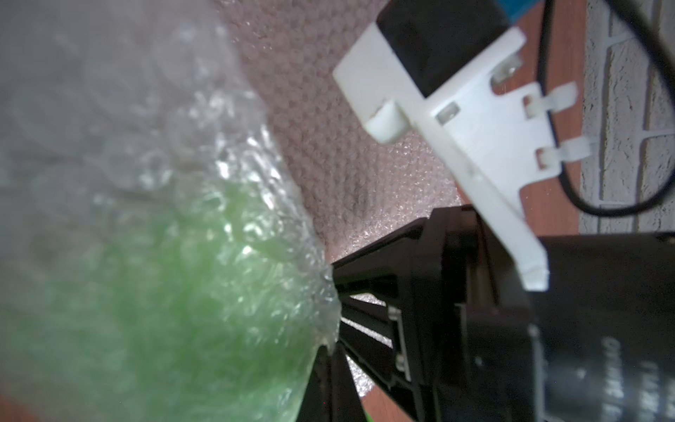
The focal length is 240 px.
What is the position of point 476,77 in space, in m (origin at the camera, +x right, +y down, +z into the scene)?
(0.043, -0.039, 0.071)

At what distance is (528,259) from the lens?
7.1cm

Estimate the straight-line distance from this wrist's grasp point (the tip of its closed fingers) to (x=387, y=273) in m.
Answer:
0.037

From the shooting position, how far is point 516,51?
0.069 meters

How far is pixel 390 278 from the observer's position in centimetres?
10.8

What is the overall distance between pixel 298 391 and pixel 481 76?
16.1cm

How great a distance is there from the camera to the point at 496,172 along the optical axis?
3.19 inches

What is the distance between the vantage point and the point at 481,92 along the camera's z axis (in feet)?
0.250

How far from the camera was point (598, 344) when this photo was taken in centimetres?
6.6

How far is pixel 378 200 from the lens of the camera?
0.185m

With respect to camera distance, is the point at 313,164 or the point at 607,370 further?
the point at 313,164

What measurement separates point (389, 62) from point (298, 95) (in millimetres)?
76

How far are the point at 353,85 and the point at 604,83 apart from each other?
23.27 inches

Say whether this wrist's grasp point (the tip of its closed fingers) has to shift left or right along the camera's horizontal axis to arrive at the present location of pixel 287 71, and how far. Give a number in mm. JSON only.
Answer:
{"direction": "left", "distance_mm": 27}

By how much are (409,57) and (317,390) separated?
0.100m

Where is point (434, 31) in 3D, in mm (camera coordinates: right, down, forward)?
(31, -53, 72)

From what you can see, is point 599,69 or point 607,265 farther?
point 599,69

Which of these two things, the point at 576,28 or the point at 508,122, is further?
the point at 576,28

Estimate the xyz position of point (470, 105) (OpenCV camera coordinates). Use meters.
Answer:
(0.045, -0.034, 0.077)

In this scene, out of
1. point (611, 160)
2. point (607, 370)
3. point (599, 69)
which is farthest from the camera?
point (611, 160)

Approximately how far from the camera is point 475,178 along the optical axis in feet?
0.250

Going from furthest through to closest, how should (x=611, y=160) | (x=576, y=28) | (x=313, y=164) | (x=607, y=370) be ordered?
(x=611, y=160)
(x=576, y=28)
(x=313, y=164)
(x=607, y=370)

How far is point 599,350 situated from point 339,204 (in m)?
0.131

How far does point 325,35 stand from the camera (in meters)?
0.145

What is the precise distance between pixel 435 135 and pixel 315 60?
101mm

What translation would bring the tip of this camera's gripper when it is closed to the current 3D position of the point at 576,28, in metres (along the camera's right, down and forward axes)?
(0.355, -0.306, 0.249)

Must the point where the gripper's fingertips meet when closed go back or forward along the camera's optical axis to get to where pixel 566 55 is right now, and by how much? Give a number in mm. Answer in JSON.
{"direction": "forward", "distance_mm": 243}
